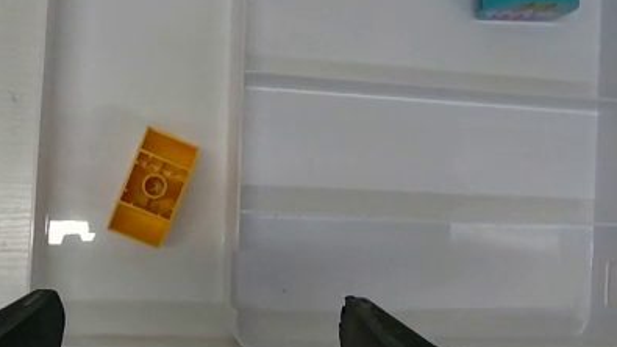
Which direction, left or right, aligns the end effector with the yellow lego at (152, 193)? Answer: left
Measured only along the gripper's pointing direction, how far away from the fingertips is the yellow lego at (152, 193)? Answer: 159mm
